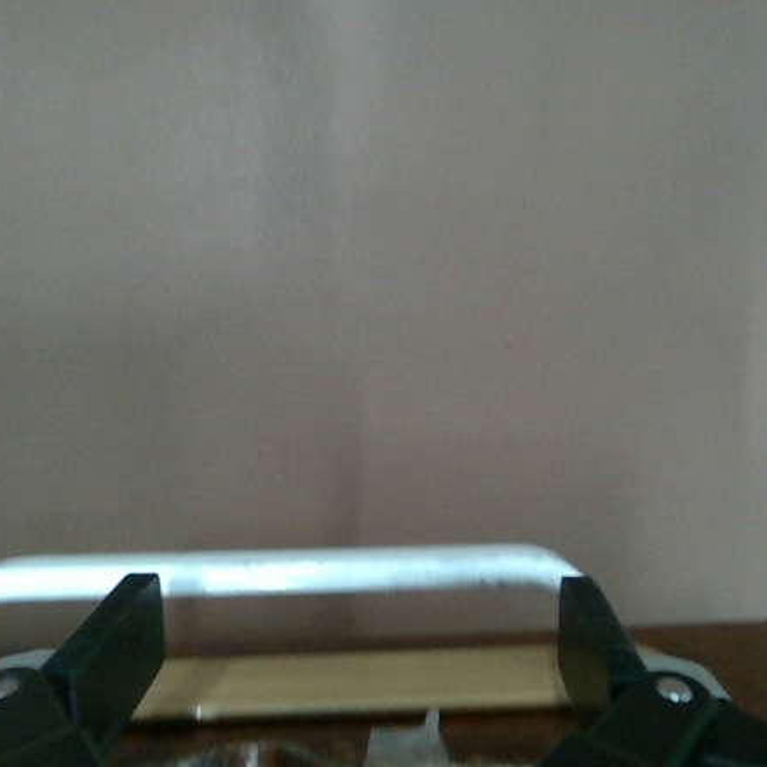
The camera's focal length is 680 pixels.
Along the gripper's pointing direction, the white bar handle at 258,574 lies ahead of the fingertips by 0.5 inches.
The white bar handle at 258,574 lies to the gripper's left.
